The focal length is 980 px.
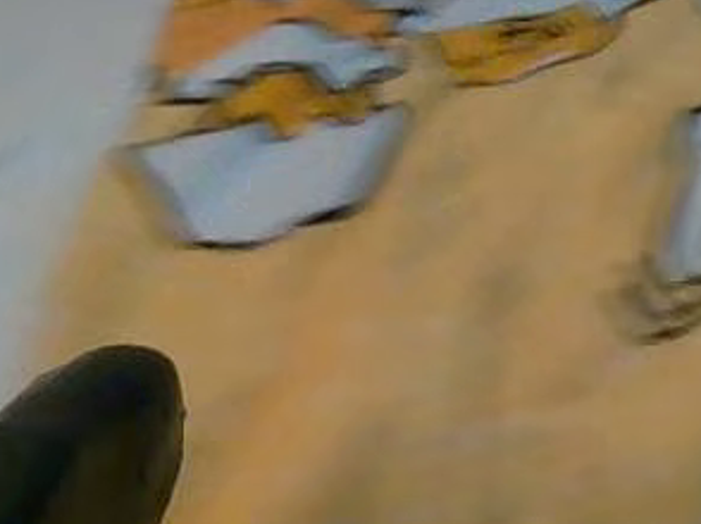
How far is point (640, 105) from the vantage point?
486 mm

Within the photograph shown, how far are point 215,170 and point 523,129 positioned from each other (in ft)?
0.48

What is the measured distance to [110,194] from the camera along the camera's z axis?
430 mm

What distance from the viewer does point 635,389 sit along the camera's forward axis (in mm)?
315

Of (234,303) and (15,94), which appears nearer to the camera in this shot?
(234,303)

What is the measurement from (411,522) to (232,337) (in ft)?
0.31

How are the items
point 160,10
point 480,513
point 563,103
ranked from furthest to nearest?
point 160,10 > point 563,103 > point 480,513

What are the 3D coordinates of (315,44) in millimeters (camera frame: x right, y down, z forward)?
(-20, -128, 590)

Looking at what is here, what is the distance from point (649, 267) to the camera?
36.1cm

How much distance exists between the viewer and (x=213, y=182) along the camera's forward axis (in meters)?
0.43

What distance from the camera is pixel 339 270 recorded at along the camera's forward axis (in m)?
0.36

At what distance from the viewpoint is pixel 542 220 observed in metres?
0.39

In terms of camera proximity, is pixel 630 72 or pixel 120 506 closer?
pixel 120 506

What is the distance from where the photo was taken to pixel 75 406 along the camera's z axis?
0.09 metres

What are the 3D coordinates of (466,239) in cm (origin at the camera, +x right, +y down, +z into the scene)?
(4.5, -0.8, 38.0)

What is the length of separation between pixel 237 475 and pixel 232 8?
457mm

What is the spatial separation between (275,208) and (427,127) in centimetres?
10.5

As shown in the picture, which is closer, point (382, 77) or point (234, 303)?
point (234, 303)

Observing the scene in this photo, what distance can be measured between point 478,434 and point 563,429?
0.03m

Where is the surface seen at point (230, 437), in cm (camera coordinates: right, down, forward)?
(-3.7, 5.5, 30.4)

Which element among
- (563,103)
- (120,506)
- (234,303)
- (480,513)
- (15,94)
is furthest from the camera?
(15,94)

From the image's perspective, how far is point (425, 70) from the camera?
0.55 meters
